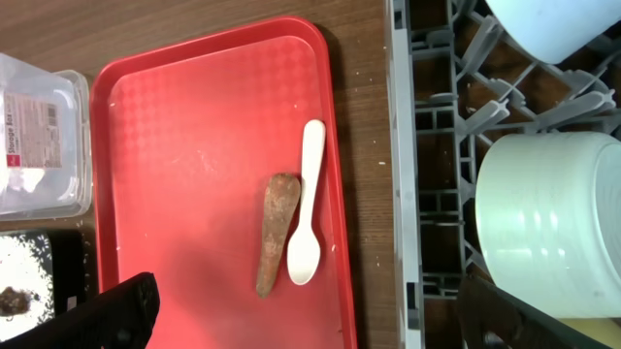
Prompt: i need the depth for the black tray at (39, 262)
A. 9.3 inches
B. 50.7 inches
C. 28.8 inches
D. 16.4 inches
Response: D

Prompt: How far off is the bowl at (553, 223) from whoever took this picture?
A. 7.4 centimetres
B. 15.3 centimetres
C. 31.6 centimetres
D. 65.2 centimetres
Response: B

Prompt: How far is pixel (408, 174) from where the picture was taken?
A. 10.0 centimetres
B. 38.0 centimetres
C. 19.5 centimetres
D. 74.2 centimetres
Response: C

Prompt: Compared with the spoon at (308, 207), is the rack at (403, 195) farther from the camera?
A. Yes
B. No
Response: B

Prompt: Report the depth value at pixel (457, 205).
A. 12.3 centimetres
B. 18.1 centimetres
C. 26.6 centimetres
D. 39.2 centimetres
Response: C

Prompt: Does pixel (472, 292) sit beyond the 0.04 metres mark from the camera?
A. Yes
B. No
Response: A

